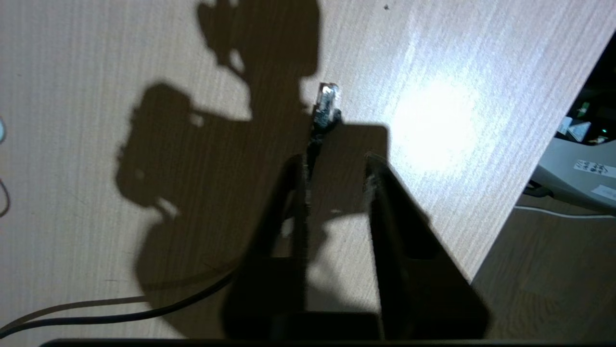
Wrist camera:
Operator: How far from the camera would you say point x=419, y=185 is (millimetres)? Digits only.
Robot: 180
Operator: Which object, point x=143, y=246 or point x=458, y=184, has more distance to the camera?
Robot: point x=143, y=246
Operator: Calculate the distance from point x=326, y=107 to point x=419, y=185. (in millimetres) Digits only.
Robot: 70
